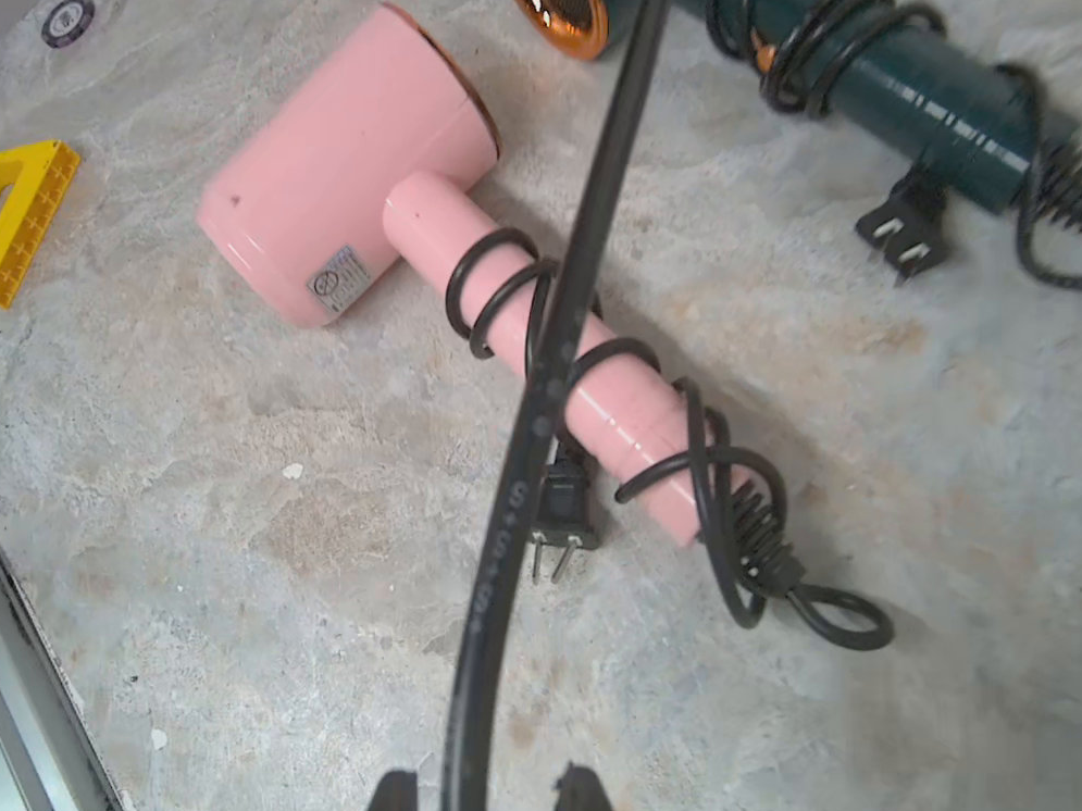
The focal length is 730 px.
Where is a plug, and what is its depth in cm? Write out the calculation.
Location: (902, 226)
Edges: (889, 196), (944, 260)
Size in pixels = √((944 - 889)² + (260 - 196)²) = 84 px
True size ≈ 2.8 cm
Distance = focal length × true size / size in pixels = 730 × 2.8 / 84 = 24.3 cm
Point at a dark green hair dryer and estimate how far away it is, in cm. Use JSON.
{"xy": [844, 50], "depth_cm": 25.3}
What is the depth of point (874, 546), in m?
0.237
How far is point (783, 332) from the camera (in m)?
0.271
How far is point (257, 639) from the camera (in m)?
0.295
